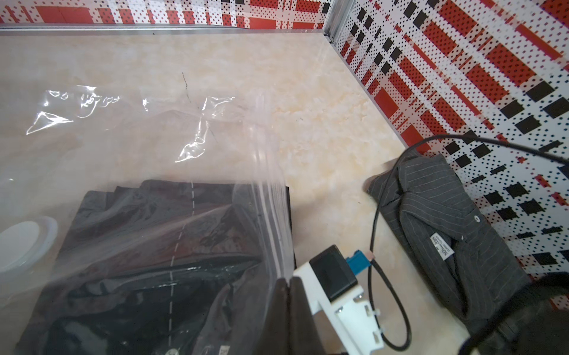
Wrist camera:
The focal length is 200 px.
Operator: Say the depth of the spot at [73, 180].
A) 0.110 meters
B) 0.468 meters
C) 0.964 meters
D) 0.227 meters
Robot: D
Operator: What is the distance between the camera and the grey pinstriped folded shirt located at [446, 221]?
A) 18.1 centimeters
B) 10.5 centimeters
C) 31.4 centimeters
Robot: C
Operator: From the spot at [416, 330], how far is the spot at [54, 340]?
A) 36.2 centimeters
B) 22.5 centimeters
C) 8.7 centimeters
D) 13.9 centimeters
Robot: A
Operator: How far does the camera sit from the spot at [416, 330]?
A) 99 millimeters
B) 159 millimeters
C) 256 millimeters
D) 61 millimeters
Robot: C
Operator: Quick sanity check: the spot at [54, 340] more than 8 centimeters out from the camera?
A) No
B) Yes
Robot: B
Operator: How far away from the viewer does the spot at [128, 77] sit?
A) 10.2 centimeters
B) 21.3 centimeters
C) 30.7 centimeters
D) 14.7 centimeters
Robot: C
